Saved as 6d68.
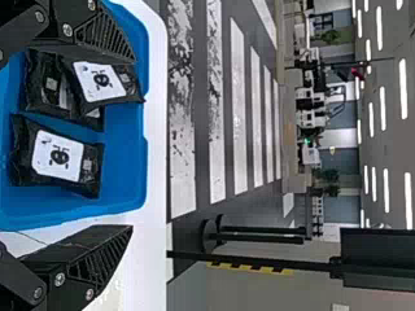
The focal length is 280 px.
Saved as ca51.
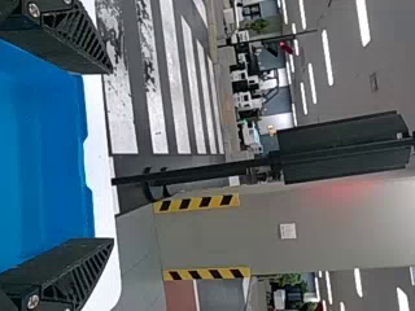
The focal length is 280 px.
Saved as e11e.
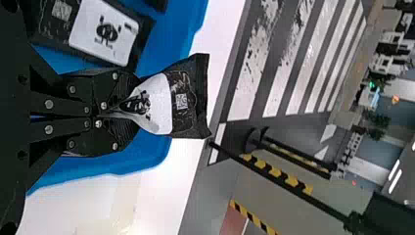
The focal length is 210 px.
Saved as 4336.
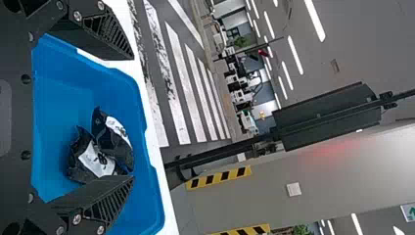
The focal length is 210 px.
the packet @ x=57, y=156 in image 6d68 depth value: 0.39 metres
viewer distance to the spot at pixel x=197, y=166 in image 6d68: 2.54 metres
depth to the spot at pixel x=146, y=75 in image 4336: 2.45 metres
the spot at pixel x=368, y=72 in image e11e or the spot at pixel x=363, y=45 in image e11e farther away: the spot at pixel x=368, y=72 in image e11e
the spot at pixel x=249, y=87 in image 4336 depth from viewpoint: 8.42 metres
